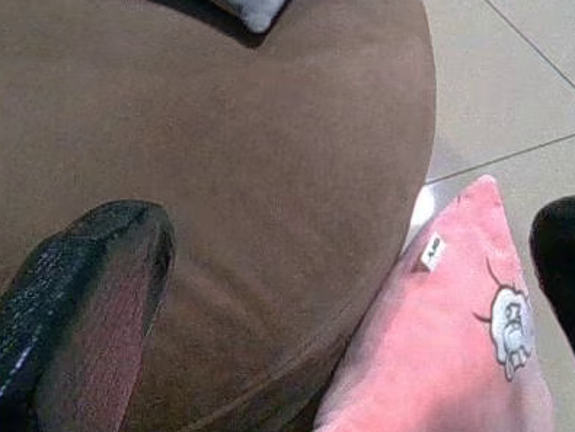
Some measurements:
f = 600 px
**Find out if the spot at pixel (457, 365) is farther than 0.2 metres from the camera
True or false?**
true

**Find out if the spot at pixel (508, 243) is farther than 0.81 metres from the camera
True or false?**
false

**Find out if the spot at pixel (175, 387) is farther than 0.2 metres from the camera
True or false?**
true

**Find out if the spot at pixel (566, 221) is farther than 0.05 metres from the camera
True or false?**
true

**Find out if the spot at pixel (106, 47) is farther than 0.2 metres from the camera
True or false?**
true

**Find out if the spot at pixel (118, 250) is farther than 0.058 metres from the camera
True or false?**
true

